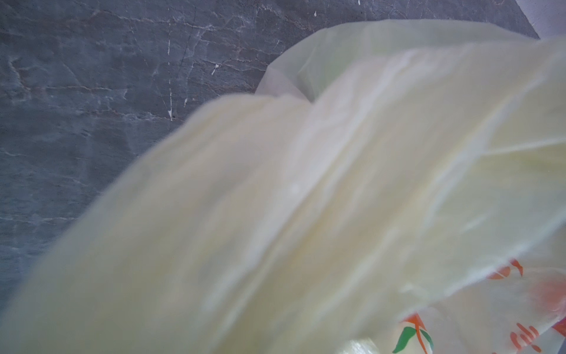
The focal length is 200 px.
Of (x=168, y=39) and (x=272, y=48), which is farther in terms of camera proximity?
(x=272, y=48)

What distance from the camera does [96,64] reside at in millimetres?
118

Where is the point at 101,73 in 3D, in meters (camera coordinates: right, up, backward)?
(-0.109, 0.053, -0.119)

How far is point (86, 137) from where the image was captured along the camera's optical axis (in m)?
0.116

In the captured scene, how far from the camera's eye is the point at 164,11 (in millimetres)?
132

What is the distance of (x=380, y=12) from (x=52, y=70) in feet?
0.896

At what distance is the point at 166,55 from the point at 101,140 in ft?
0.212

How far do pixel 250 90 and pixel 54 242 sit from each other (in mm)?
147

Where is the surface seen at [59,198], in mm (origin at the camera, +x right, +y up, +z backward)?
(-126, -16, -112)

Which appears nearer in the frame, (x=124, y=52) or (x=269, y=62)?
(x=124, y=52)

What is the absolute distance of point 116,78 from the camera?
0.121m

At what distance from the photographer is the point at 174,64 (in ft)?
0.440

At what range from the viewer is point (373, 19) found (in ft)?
0.676

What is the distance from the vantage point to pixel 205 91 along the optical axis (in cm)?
14.2

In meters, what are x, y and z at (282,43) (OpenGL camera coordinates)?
(-0.001, 0.097, -0.165)

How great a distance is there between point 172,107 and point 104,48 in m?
0.047

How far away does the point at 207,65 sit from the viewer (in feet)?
0.468

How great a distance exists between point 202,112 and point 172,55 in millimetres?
39

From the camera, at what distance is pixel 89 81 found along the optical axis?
116 millimetres

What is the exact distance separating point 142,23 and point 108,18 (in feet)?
0.058

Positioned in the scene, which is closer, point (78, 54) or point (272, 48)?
point (78, 54)
